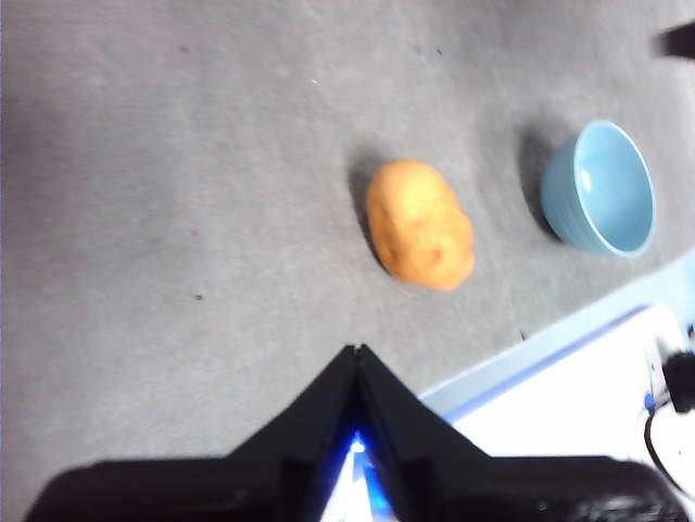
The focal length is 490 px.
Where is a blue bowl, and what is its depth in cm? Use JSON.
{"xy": [597, 193], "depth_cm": 48.9}
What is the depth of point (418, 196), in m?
0.308
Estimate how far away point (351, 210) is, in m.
0.342
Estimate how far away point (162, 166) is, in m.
0.276
